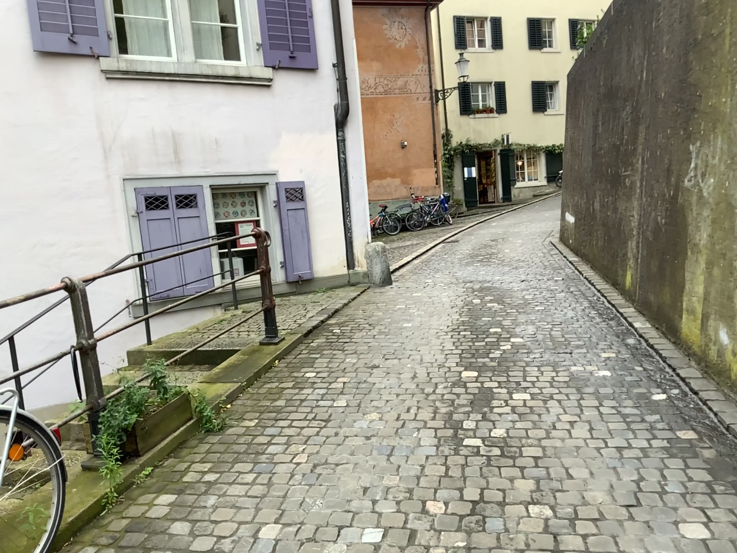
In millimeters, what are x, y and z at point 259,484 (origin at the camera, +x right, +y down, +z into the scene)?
(-477, 957, 2807)

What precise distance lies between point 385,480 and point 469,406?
0.93 meters

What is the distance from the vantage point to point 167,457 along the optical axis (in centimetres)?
313

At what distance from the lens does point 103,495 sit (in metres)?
2.69

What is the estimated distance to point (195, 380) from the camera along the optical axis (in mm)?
3881

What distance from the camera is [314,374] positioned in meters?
4.25

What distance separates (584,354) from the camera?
4.22m

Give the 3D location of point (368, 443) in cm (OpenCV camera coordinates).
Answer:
(3, 86, 312)

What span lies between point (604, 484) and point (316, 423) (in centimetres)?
154

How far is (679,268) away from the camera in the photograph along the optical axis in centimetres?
427

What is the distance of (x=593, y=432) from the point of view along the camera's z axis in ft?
10.0

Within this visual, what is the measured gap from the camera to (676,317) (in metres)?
4.28

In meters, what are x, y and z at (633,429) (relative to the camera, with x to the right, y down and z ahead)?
(1.36, 0.77, 3.06)

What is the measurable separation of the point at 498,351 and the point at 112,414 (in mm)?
2651

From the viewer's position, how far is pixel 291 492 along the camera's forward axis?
2.71m

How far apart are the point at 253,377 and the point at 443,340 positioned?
154cm

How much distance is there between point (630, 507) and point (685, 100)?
124 inches

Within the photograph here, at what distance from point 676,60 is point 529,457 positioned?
338cm
